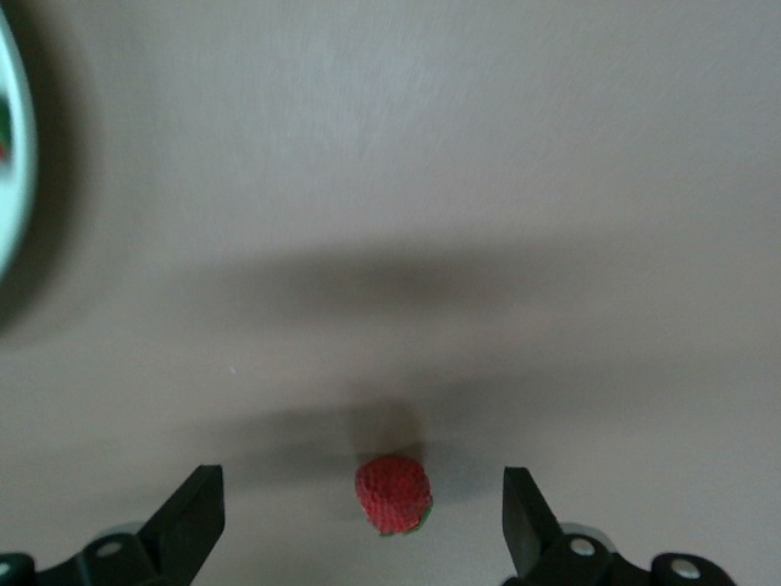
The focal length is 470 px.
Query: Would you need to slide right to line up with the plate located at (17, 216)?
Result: nope
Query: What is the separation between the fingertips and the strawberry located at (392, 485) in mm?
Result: 35 millimetres
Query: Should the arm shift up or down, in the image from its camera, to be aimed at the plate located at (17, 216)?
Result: up
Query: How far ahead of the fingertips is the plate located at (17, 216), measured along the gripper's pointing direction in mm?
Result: 8 millimetres
